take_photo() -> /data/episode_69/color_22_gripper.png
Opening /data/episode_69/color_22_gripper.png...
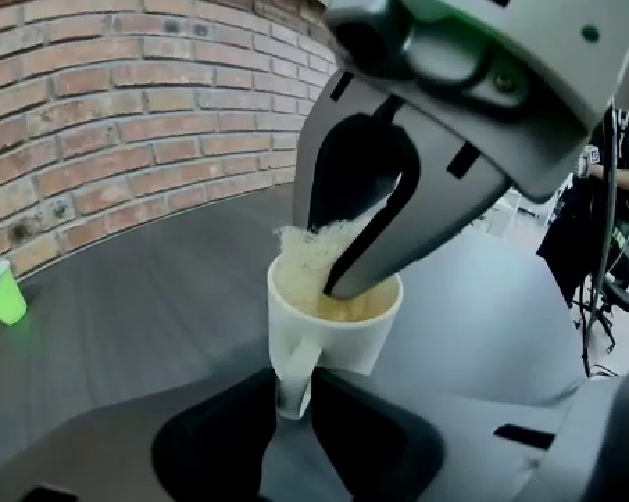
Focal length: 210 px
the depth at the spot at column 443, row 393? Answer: 147 mm
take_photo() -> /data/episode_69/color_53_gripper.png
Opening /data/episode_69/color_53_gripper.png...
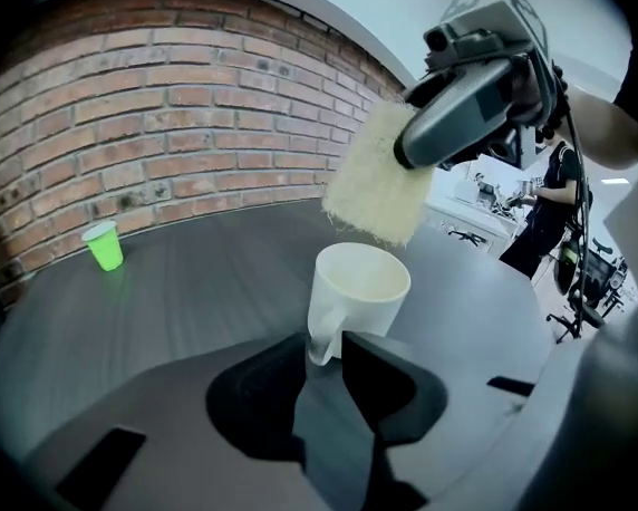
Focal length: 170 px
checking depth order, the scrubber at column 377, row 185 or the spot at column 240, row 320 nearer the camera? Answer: the scrubber at column 377, row 185
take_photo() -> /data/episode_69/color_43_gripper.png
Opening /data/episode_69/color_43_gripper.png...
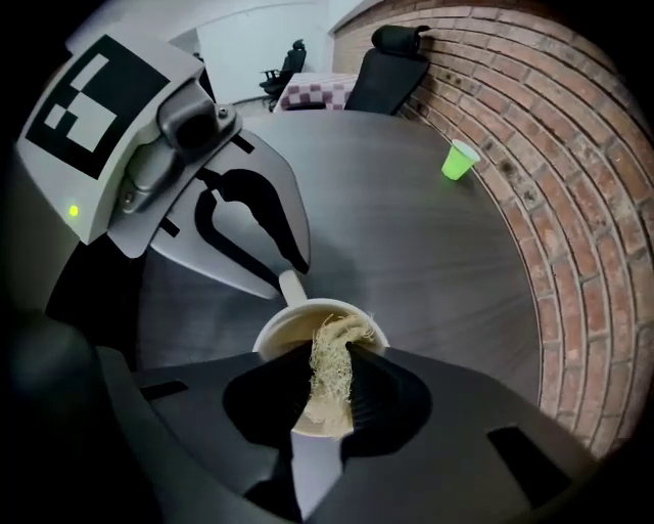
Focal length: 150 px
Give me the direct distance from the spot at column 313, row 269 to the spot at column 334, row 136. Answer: 356 mm
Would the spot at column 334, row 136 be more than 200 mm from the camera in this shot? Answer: yes
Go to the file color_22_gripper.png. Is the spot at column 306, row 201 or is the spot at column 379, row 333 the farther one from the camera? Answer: the spot at column 306, row 201
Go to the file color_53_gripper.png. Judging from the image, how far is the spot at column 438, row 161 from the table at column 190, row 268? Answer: 357 mm
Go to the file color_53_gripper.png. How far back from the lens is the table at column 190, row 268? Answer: 260 mm
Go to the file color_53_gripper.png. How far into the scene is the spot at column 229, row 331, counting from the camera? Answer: 174 mm
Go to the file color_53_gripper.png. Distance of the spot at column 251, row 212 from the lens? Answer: 519 mm
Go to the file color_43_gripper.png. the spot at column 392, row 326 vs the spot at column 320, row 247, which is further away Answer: the spot at column 320, row 247
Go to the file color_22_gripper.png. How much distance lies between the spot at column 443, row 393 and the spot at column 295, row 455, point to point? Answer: 134 mm
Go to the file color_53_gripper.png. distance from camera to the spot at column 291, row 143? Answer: 542 mm
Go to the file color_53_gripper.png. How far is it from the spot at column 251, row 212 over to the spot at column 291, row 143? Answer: 292 mm
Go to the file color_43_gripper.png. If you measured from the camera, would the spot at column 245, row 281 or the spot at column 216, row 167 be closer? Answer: the spot at column 216, row 167
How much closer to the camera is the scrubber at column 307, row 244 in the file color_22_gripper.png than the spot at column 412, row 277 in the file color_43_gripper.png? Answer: 76 mm
